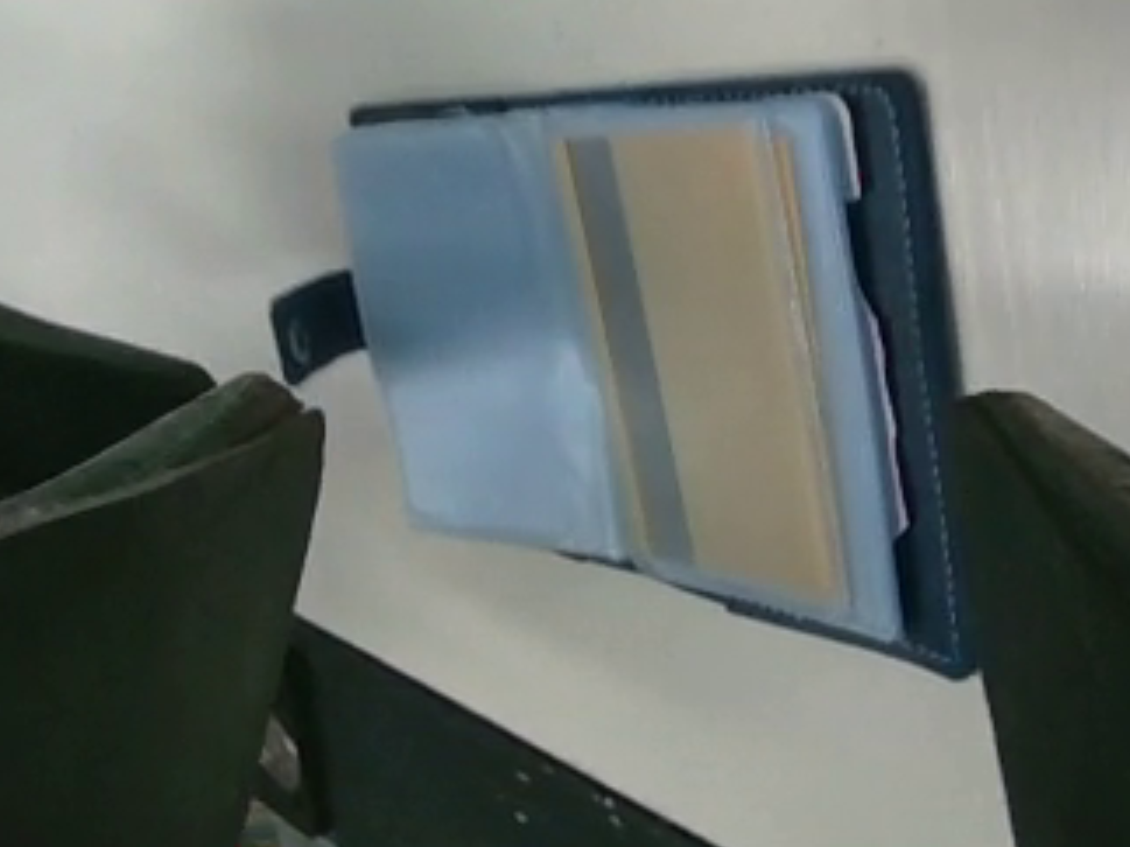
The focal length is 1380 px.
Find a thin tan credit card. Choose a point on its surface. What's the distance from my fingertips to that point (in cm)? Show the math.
Where the fingertips would meet: at (628, 417), depth ≈ 14.9 cm
Thin tan credit card: at (680, 218), depth ≈ 24.6 cm
Forward = object depth - fingertip depth = 24.6 - 14.9 = 9.7 cm
Right of the fingertips ≈ 0.8 cm
Down from the fingertips ≈ -2.3 cm
Straight-line distance = √(forward² + right² + down²) = √(9.7² + 0.8² + (-2.3)²) = 10.0 cm
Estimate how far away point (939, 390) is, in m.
0.220
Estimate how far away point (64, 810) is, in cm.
8.8
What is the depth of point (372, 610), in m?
0.394
